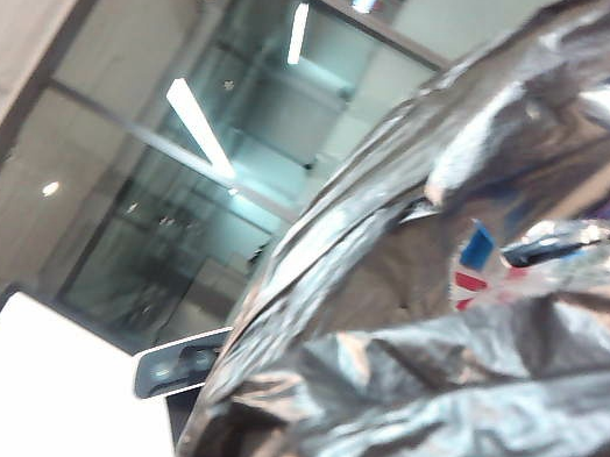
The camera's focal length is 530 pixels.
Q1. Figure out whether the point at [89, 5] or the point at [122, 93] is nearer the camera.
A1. point at [89, 5]

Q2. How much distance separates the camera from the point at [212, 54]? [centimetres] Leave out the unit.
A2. 338

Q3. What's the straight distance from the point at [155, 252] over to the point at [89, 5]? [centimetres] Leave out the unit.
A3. 157

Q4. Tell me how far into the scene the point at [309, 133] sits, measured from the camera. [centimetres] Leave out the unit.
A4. 313

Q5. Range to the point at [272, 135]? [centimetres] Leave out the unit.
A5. 321

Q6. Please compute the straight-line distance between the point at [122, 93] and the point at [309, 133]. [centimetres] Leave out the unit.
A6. 120

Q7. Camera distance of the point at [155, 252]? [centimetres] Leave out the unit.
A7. 351

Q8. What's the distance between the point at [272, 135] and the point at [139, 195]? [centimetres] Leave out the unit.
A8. 104

